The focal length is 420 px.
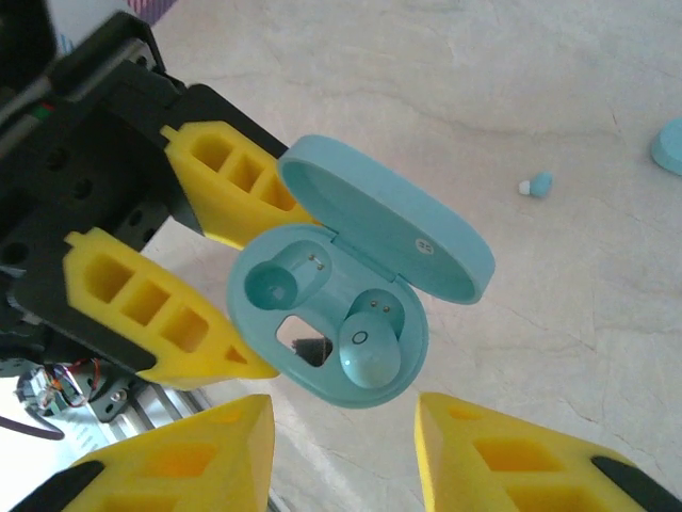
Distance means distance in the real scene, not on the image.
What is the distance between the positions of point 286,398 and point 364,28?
39.8cm

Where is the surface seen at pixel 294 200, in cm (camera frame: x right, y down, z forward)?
(-1.3, -1.8, 13.0)

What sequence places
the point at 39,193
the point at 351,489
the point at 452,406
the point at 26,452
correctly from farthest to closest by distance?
1. the point at 26,452
2. the point at 351,489
3. the point at 39,193
4. the point at 452,406

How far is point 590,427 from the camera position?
31.9 cm

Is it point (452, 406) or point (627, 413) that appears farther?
point (627, 413)

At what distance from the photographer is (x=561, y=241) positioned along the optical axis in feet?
1.17

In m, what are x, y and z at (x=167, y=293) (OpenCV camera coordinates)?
(-0.045, 0.010, 0.112)

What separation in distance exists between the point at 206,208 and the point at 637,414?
348 mm

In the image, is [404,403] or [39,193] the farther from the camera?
[404,403]

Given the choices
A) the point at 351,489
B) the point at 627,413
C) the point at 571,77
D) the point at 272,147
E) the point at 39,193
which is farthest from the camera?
the point at 571,77

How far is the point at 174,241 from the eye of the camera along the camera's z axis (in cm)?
46.3

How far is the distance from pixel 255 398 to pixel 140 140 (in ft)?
0.29

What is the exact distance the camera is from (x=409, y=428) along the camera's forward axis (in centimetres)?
35.4

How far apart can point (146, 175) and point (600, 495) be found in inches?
5.94

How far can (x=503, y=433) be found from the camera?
0.07 metres

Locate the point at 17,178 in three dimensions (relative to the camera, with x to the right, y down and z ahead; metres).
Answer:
(-0.082, -0.020, 0.107)

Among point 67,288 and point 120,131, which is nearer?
point 67,288

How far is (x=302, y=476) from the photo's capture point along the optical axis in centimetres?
36.9

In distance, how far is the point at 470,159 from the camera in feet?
1.29

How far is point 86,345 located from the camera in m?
0.10

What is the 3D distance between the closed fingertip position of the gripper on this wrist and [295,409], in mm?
312

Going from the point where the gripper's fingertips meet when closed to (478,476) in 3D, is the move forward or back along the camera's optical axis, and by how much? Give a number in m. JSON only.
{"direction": "back", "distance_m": 0.034}

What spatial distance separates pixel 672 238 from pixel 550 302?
107mm

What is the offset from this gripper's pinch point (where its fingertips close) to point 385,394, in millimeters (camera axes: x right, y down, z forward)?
(11, -1, 10)

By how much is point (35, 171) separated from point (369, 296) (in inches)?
3.75

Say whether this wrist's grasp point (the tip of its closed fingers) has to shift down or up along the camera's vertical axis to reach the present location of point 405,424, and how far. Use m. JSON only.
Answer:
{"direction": "down", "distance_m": 0.107}

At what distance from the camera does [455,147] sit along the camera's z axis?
400 mm
